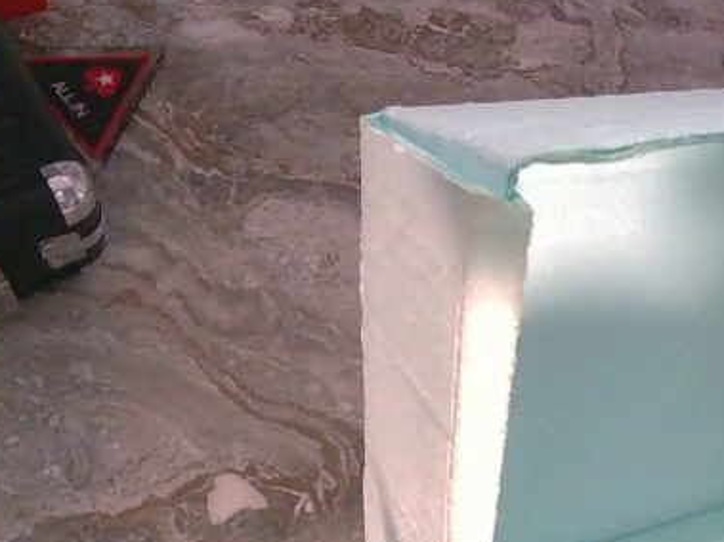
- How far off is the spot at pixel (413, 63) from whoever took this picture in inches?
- 15.3 inches
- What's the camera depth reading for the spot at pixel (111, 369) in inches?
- 11.6 inches
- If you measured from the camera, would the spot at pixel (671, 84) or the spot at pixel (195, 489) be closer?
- the spot at pixel (195, 489)
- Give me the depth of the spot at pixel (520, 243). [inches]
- 3.1 inches
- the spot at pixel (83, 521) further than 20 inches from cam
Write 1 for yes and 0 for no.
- 0
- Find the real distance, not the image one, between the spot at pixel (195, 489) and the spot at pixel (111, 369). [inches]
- 2.3 inches
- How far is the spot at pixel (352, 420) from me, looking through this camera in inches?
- 12.0 inches
